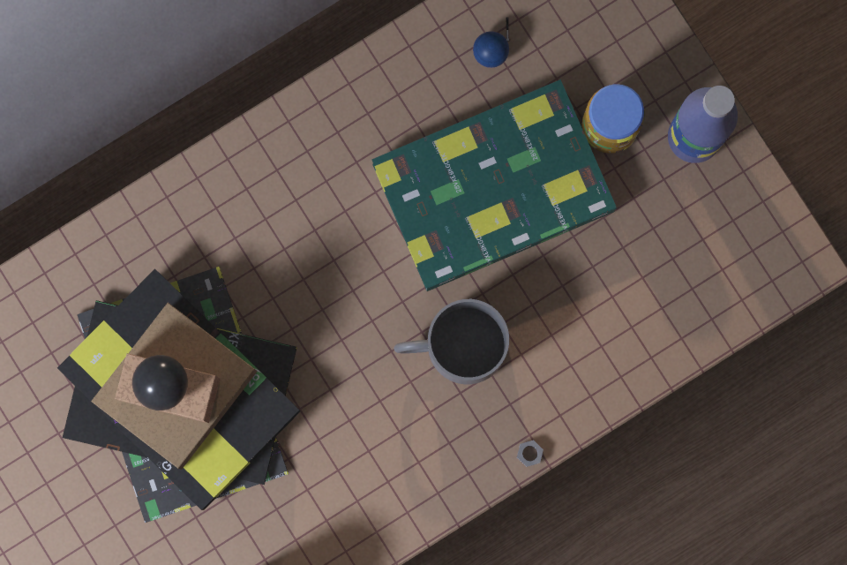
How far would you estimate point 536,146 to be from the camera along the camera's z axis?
104.56 inches

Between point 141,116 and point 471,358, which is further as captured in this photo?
point 141,116

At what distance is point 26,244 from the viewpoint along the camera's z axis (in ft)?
11.203

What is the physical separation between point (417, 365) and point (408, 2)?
3.007 feet

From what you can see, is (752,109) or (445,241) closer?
(445,241)

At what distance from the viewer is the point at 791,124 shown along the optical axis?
11.247ft

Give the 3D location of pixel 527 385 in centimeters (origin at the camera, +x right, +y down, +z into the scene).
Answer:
(11.3, 11.2, 266.7)

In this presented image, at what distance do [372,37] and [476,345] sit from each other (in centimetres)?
36.0

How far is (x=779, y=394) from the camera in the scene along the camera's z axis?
11.127 feet

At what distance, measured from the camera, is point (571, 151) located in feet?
8.711

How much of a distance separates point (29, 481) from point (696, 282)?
75.9cm

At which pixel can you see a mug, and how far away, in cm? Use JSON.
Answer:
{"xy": [464, 342], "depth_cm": 266.7}

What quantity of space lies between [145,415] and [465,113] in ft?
1.598

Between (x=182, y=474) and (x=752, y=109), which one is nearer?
(x=182, y=474)

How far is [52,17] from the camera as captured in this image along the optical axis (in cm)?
267.9

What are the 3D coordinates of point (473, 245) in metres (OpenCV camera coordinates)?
(0.054, -0.040, 2.645)

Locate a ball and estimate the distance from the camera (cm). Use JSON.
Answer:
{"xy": [490, 49], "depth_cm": 266.3}

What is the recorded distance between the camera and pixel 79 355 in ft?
8.582

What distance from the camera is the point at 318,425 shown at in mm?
2663
